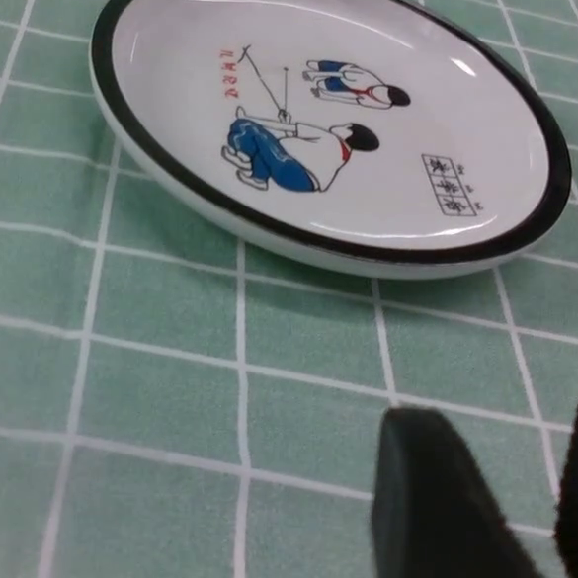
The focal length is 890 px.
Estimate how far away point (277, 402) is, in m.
0.27
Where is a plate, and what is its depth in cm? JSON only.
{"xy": [326, 117], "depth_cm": 37.0}
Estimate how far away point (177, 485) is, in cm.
23.9
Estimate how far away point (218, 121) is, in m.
0.35
